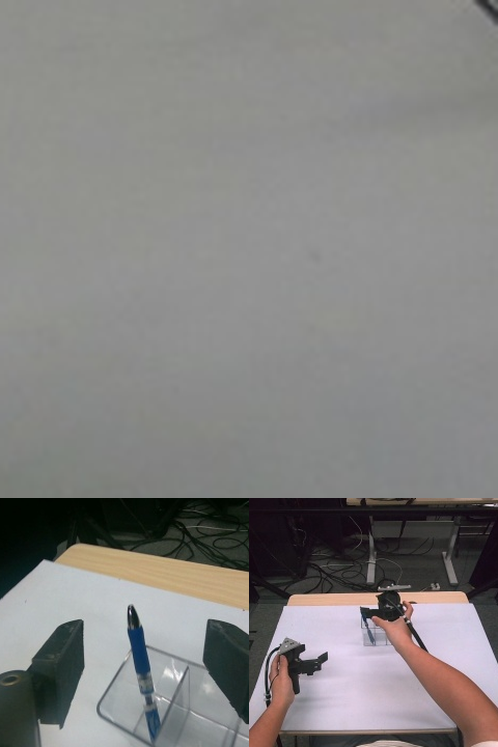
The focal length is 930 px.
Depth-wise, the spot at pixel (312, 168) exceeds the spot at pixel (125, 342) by 4 centimeters.
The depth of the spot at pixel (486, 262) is 21 centimeters.
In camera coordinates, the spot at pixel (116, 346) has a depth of 19 centimeters.
